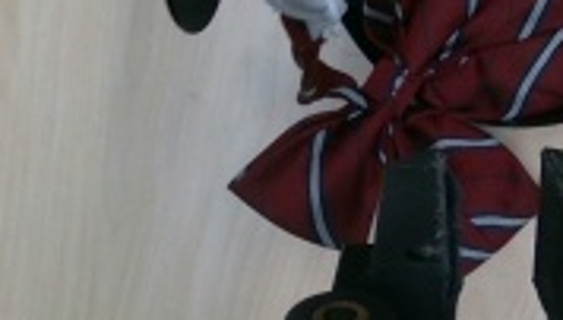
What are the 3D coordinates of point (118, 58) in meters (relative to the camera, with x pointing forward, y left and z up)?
(0.326, 0.069, 0.045)

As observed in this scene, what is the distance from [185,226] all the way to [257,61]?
0.086 m

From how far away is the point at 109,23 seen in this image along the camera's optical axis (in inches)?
12.75

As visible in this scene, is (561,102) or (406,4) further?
(561,102)

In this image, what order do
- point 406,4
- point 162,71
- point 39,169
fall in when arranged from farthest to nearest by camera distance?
point 39,169 → point 162,71 → point 406,4

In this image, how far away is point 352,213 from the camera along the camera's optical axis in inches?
10.07

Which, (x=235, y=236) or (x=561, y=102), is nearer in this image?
(x=561, y=102)

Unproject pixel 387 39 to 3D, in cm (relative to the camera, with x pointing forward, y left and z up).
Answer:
(23.7, -3.7, 4.2)

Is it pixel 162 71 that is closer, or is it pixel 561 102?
pixel 561 102

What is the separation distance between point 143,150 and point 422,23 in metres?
0.152

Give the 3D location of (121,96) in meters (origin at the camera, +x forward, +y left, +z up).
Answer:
(0.330, 0.069, 0.028)

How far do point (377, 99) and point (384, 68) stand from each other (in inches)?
0.45

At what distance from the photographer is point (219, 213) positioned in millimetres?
328

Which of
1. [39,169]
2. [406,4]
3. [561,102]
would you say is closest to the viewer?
[406,4]

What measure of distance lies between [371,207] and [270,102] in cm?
7.5

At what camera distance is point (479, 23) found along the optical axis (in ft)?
0.799

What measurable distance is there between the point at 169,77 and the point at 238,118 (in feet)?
0.117

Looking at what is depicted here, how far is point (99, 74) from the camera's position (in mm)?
331

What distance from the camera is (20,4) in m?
0.335

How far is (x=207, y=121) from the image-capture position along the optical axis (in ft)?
1.050

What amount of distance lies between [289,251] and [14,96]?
144 millimetres

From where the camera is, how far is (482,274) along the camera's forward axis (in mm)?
296

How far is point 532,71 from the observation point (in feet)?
0.848
